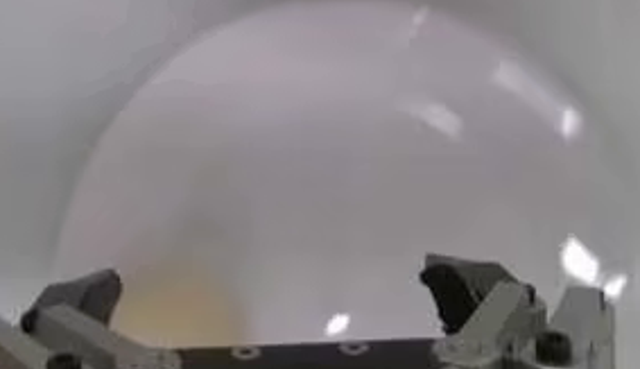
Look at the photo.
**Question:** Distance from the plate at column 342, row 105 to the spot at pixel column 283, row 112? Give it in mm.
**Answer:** 33 millimeters or so.

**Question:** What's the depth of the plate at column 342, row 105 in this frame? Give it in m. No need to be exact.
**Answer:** Around 0.41 meters.

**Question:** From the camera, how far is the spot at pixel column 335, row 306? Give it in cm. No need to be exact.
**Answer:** About 42 centimeters from the camera.

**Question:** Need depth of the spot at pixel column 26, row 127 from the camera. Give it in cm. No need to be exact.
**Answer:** About 39 centimeters from the camera.

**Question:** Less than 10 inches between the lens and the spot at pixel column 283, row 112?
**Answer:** no

